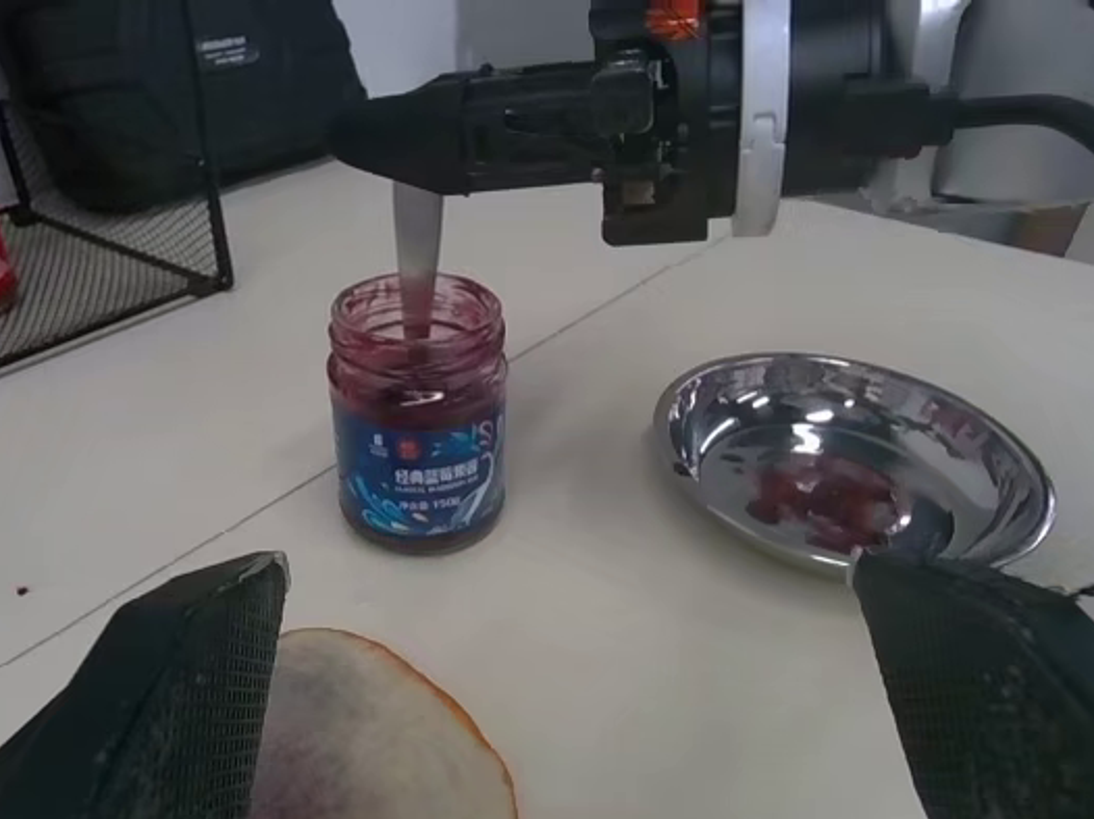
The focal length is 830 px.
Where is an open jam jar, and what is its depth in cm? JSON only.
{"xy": [421, 416], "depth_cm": 24.2}
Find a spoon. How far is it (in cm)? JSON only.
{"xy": [417, 244], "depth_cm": 24.7}
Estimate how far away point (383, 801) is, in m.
0.190
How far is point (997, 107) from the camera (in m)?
0.176
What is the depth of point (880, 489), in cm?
31.4
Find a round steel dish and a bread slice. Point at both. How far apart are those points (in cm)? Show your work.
Round steel dish: pixel (976, 425), depth ≈ 31.2 cm
Bread slice: pixel (362, 790), depth ≈ 19.1 cm
Offset in the image plane ≈ 23.4 cm
Depth offset = 31.2 − 19.1 = 12.1 cm
Straight-line distance = √(offset in the image plane² + depth offset²) = √(23.4² + 12.1²) = 26.3 cm
